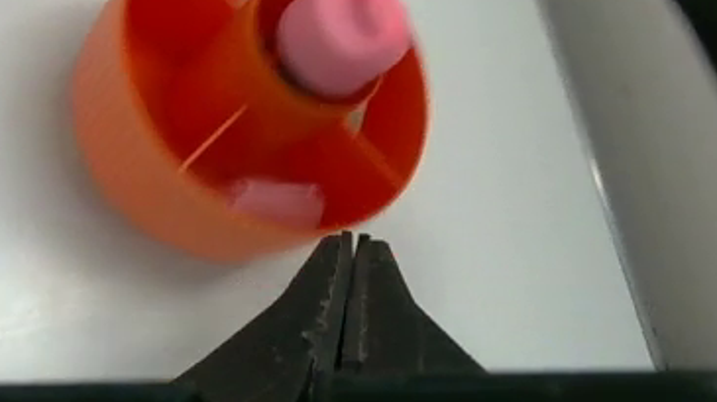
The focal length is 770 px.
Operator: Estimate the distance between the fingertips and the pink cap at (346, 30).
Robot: 0.140 meters.
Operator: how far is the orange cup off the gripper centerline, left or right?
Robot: Left: 0.079 meters.
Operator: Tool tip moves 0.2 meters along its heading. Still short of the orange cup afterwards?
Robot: Nope.
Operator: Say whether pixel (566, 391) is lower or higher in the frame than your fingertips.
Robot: Lower.
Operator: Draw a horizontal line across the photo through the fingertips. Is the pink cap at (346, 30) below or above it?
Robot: Above.
